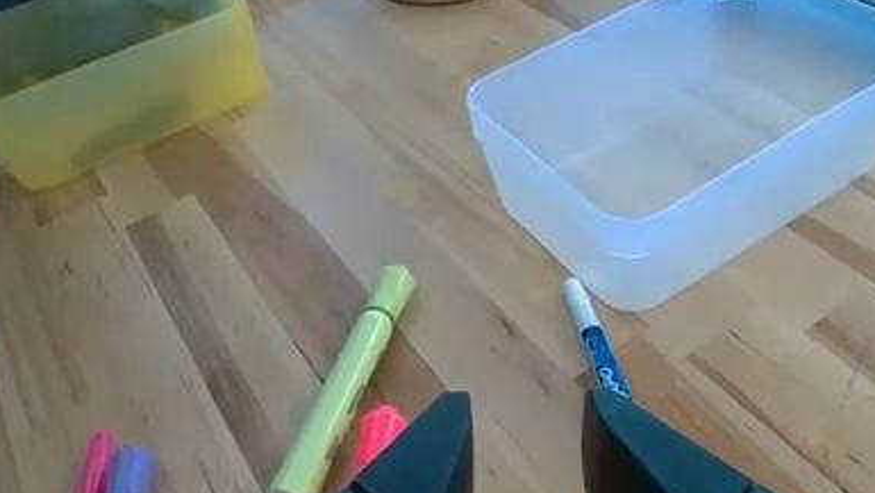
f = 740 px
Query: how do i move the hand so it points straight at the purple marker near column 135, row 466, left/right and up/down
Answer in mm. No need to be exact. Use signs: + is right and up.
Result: (-147, -118)
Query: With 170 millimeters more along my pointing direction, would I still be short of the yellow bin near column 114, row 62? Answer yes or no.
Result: yes
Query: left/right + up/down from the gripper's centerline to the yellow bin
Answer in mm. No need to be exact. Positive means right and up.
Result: (-221, 31)
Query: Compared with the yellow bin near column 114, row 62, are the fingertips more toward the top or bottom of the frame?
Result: bottom
